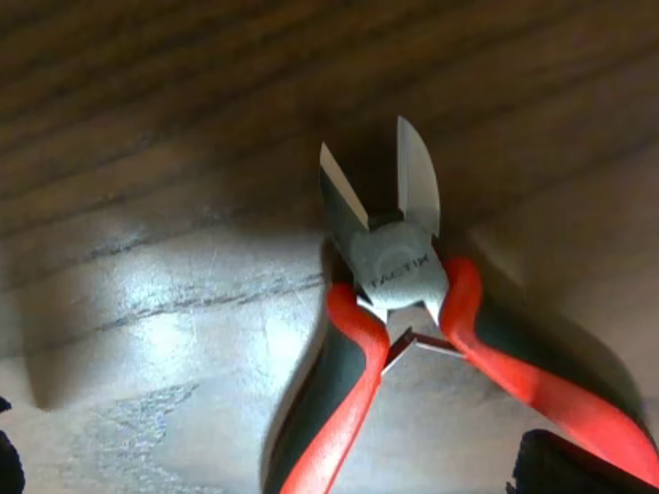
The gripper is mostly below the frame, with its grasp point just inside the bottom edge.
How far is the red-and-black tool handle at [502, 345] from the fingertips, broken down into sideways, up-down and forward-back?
4.1 cm to the right, 2.5 cm up, 0.4 cm forward
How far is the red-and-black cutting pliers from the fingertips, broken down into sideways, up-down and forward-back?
2.2 cm to the right, 3.8 cm up, 0.3 cm forward
